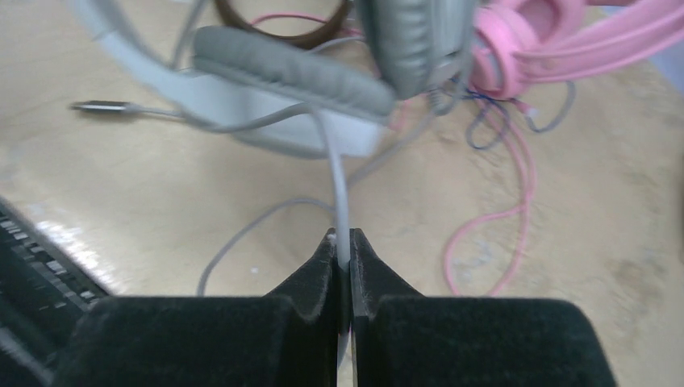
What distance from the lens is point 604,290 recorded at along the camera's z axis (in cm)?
44.3

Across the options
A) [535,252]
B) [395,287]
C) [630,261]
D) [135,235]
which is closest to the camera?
[395,287]

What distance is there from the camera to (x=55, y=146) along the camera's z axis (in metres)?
0.32

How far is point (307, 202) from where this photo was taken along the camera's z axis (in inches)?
14.42

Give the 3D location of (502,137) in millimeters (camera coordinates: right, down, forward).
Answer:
(193, -78, 438)

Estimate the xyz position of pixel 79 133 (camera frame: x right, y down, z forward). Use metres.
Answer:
(-0.252, -0.062, 0.324)

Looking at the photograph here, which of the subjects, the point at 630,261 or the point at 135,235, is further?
the point at 630,261

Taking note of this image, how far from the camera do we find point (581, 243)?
1.458 ft

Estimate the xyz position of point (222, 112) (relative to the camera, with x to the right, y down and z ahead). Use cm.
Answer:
(-6.0, -4.1, 16.5)

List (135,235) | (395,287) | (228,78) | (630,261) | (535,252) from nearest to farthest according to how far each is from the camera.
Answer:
(395,287)
(228,78)
(135,235)
(535,252)
(630,261)

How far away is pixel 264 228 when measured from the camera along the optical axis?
0.35 metres

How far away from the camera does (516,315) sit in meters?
0.03

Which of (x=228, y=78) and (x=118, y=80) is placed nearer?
(x=228, y=78)

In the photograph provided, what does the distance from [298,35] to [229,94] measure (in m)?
0.26

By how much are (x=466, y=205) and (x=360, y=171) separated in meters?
0.13

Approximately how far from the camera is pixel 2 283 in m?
0.29

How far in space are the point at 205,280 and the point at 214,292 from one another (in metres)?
0.01

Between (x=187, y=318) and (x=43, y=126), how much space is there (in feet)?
1.30

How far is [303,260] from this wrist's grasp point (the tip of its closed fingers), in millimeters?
217

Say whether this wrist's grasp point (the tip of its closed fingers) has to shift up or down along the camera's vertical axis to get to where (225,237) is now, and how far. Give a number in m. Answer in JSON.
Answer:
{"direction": "down", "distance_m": 0.022}

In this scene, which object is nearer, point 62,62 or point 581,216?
point 62,62

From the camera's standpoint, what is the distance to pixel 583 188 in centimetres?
45.8

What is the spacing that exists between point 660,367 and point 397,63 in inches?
21.50

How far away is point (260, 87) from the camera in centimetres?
16.2

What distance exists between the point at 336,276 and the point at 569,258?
0.44 meters

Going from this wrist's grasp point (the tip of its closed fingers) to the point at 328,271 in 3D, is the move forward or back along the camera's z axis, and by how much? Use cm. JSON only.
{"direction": "back", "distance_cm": 5.5}

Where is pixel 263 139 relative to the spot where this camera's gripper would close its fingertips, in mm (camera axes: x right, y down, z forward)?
(-41, -45, 25)
